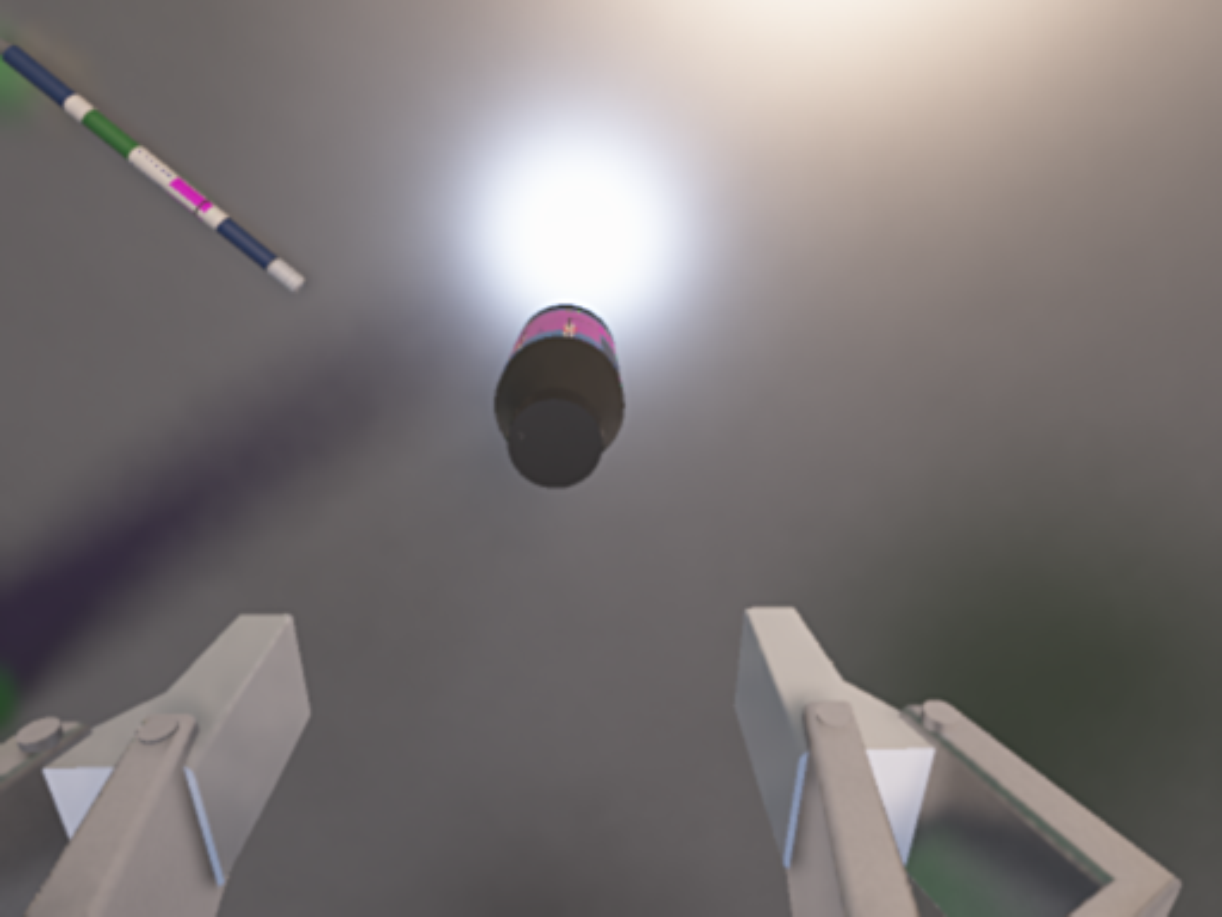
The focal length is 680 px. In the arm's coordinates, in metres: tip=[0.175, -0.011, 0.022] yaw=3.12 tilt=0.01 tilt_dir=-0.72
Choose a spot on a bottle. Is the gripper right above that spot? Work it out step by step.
Bottle: pixel (559, 411)
Going straight down, the gripper lands at: (550, 461)
Error right in the picture: about 0.004 m
Error up in the picture: about 0.016 m
Picture right, in the arm's axes = (cos(yaw), sin(yaw)) = (cos(3.12), sin(3.12)) = (-1.000, 0.022)
Picture up, in the arm's axes = (-sin(yaw), cos(yaw)) = (-0.022, -1.000)
Move = error right * picture right + error up * picture up = 0.004 * (-1.000, 0.022) + 0.016 * (-0.022, -1.000) = (-0.004, -0.016) m
New position = tip + move = (0.175, -0.011) + (-0.004, -0.016) = (0.171, -0.027) m
Length of the move = sqrt((-0.004)^2 + (-0.016)^2) = 0.016 m
Lined up (within 0.02 m)? 0.016 < 0.02, so yes
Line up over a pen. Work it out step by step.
Pen: pixel (149, 165)
Going straight down, the gripper lands at: (550, 461)
Error right in the picture: about -0.175 m
Error up in the picture: about 0.087 m
Picture right, in the arm's axes = (cos(yaw), sin(yaw)) = (cos(3.12), sin(3.12)) = (-1.000, 0.022)
Picture up, in the arm's axes = (-sin(yaw), cos(yaw)) = (-0.022, -1.000)
Move = error right * picture right + error up * picture up = -0.175 * (-1.000, 0.022) + 0.087 * (-0.022, -1.000) = (0.173, -0.091) m
New position = tip + move = (0.175, -0.011) + (0.173, -0.091) = (0.348, -0.102) m
Length of the move = sqrt(0.173^2 + (-0.091)^2) = 0.195 m
Lined up to begin with (within 0.02 m)? 0.195 >= 0.02, so no
